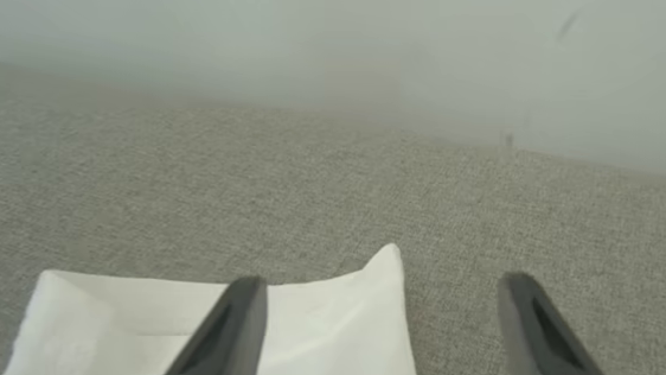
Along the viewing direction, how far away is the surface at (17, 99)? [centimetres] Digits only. 29.5
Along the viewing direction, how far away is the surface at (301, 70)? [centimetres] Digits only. 46.1
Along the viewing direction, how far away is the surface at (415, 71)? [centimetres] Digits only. 41.6
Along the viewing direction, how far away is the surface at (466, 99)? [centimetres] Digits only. 40.8
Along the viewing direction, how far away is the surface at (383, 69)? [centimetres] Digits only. 42.8
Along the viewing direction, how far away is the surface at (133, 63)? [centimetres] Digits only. 53.8
